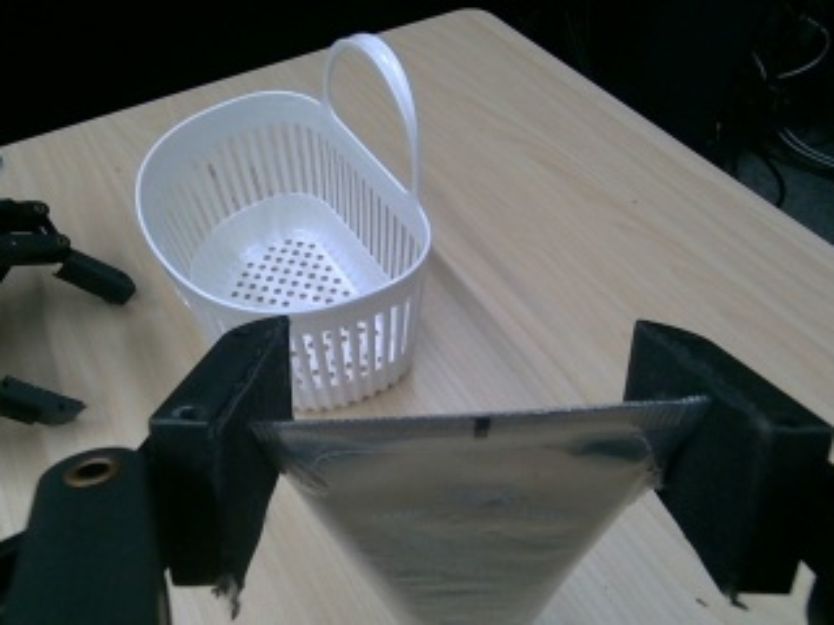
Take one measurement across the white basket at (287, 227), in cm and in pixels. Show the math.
Actual span ≈ 17.9 cm
Opposite edges: (245, 97), (392, 382)
Span in the image = √((392 - 245)² + (382 - 97)²) = 321 px
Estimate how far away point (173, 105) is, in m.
0.482
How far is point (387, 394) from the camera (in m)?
0.322
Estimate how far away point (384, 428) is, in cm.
6.6
